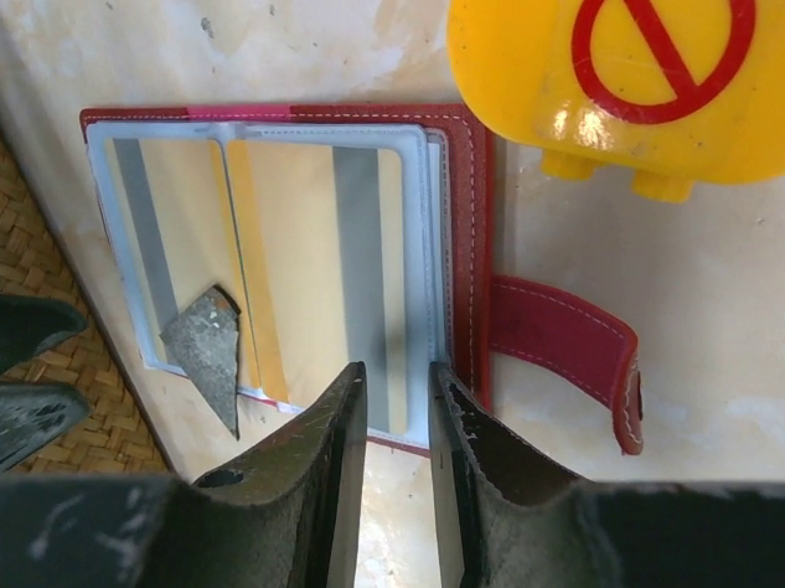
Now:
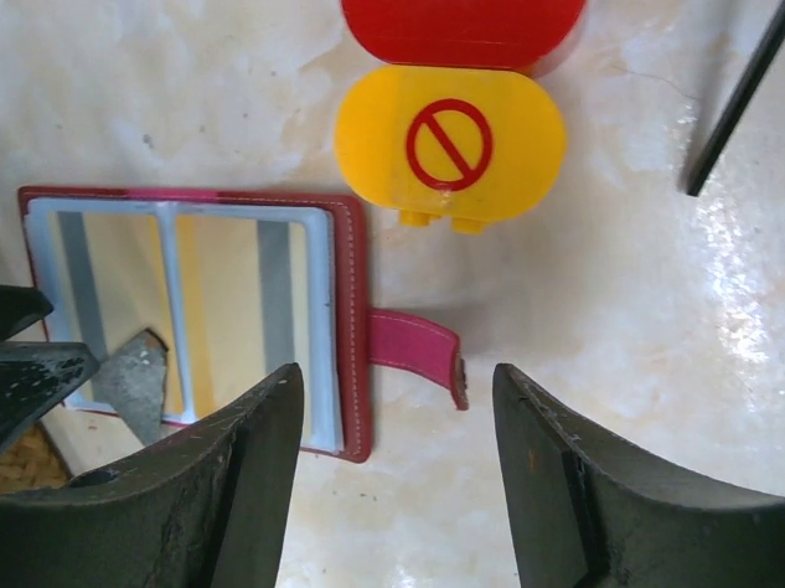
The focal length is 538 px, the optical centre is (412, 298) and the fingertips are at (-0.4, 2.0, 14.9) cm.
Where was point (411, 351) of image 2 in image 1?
[555, 342]
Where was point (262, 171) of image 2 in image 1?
[347, 73]
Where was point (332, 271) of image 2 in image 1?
[446, 219]
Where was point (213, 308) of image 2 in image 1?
[284, 263]
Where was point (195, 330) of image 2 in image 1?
[264, 290]
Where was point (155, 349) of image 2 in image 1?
[225, 310]
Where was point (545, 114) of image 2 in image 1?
out of view
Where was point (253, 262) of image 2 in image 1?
[330, 205]
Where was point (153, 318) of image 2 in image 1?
[222, 271]
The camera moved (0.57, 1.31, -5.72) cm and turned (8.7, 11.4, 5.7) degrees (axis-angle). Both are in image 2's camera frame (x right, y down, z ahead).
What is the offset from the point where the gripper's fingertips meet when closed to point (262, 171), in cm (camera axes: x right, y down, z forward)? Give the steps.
In image 1: (347, 73)
Lens distortion: small
With the camera's turn undone = (347, 73) rotated by (-8.7, -11.4, -5.7) degrees = (222, 168)
Parallax in x = 222 − 262 = -40 px
Pixels from centre = 222 − 412 = -190 px
Depth = (focal length × move right − pixels from centre × move ahead) ÷ parallax = (538 × 0.57 − (-190) × (-5.72)) ÷ (-40) = (306.66 − 1086.8) ÷ (-40) = -780.14 ÷ (-40) = 19.5 cm
Right of the camera = (x − centre x) × depth ÷ focal length = (262 − 412) × 19.5 ÷ 538 = -5.4 cm
Down from the camera = (y − centre y) × depth ÷ focal length = (171 − 298) × 19.5 ÷ 538 = -4.6 cm
From the fingertips = (right, down, depth) − fingertips = (-5.4, -4.6, 19.5) − (-0.4, 2.0, 14.9) = (-5.0, -6.6, 4.6) cm
Between the fingers? no
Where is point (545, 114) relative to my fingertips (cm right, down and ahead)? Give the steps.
In image 1: out of view, so can't triangulate
Estimated depth ≈ 13.4 cm
Right of the camera = (x − centre x) × depth ÷ focal length = (545 − 412) × 13.4 ÷ 538 = 3.3 cm
Down from the camera = (y − centre y) × depth ÷ focal length = (114 − 298) × 13.4 ÷ 538 = -4.6 cm
From the fingertips = (right, down, depth) − fingertips = (3.3, -4.6, 13.4) − (-0.4, 2.0, 14.9) = (3.7, -6.6, -1.5) cm
Between the fingers? no
